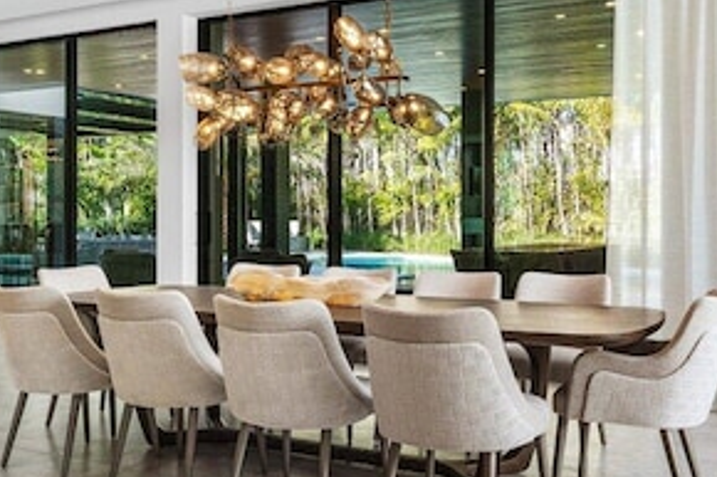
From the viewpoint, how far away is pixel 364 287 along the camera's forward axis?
13.4ft

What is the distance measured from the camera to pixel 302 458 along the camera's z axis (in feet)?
13.5

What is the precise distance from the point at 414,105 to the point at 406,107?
35 millimetres

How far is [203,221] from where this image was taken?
7.17 meters

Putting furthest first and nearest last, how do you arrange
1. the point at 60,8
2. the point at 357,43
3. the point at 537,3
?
1. the point at 60,8
2. the point at 537,3
3. the point at 357,43

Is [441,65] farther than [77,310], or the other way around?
[441,65]

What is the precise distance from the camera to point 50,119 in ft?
26.4

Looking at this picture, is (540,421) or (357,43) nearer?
(540,421)

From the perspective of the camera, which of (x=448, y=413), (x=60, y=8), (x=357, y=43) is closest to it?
(x=448, y=413)

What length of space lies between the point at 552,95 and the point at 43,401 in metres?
3.81

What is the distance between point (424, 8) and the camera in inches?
250

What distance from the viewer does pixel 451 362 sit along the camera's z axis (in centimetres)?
283

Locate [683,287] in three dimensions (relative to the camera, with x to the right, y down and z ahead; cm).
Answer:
(190, 28, 520)

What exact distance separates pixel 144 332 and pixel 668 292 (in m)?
3.23

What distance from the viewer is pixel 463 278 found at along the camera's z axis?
458 centimetres

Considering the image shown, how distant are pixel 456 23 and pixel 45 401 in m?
3.76

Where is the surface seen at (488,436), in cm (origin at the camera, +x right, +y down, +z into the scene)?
(42, 64, 291)

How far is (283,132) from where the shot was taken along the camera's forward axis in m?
4.25

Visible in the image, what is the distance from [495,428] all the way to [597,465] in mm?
1321

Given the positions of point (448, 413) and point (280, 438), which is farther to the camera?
point (280, 438)

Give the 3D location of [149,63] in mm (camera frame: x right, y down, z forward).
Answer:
(-1835, -1542, 7547)

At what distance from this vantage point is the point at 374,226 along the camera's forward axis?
6502 millimetres

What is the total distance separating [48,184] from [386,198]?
3.51 metres
